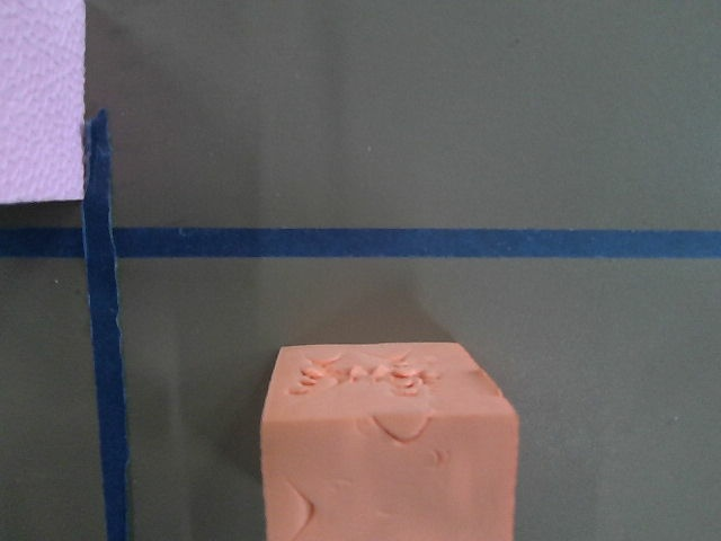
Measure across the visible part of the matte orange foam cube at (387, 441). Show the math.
Real size ~ 6.1 cm
Endpoints: (261, 441), (517, 441)
Apparent size = 517 - 261 = 256 px
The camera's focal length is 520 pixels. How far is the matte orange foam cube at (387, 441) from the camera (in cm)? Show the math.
Distance = focal length * real size / apparent size = 520 * 6.1 / 256 = 12.4 cm
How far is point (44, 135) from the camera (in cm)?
13.9
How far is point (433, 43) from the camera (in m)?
0.17
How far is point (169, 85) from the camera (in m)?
0.16
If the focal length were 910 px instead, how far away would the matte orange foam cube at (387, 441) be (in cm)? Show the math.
Distance = focal length * real size / apparent size = 910 * 6.1 / 256 = 21.7 cm
